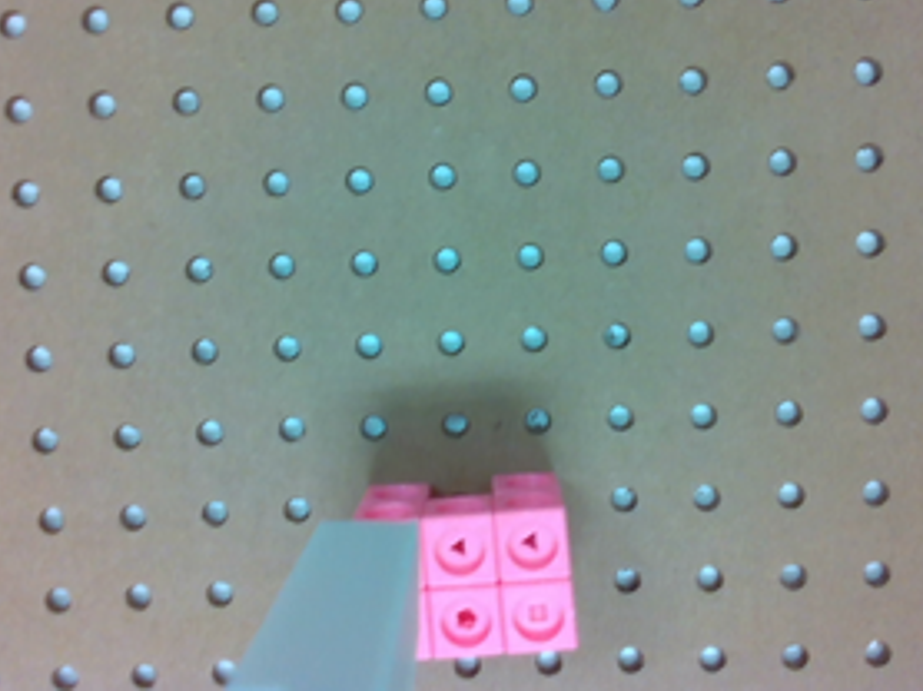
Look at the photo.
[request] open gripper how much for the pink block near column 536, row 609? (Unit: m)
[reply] about 0.018 m
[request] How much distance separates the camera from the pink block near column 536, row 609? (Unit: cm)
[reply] about 27.4 cm
